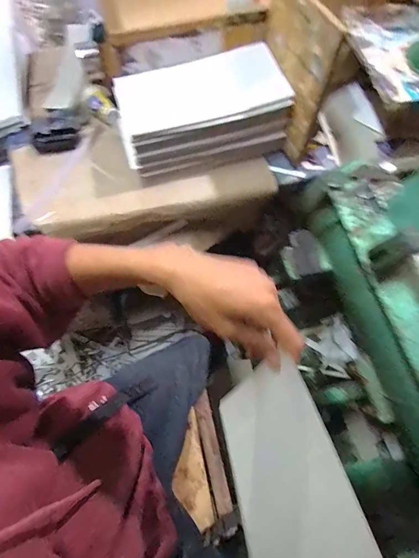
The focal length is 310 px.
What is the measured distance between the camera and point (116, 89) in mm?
713

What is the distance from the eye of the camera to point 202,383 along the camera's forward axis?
0.695 meters

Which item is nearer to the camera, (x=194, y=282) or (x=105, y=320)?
(x=194, y=282)

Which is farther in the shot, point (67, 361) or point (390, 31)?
point (67, 361)

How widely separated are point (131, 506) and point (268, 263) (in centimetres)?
76.8

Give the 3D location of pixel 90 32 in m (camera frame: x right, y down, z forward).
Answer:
(-0.350, -0.728, 0.915)

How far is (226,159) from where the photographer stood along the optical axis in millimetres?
748

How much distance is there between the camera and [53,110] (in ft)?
2.809

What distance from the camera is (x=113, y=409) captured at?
466 millimetres

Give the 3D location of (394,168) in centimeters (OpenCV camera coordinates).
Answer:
(37.8, -22.6, 63.3)

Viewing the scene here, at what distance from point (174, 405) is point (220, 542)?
23.6 cm

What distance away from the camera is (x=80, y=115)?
82.2 cm

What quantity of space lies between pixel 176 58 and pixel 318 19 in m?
0.315

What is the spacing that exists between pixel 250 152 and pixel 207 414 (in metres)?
0.619

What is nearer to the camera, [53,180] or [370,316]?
[370,316]

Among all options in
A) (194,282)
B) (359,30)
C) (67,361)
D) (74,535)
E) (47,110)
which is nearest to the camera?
(194,282)

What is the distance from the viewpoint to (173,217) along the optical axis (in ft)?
2.462

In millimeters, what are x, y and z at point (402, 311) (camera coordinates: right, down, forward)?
(298, 51, 480)

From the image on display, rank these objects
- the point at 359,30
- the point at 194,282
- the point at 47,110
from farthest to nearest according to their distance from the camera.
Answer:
the point at 47,110
the point at 359,30
the point at 194,282

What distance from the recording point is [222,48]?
703 millimetres

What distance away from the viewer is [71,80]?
2.897 feet

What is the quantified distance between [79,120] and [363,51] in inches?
28.75

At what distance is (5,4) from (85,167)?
2.738ft
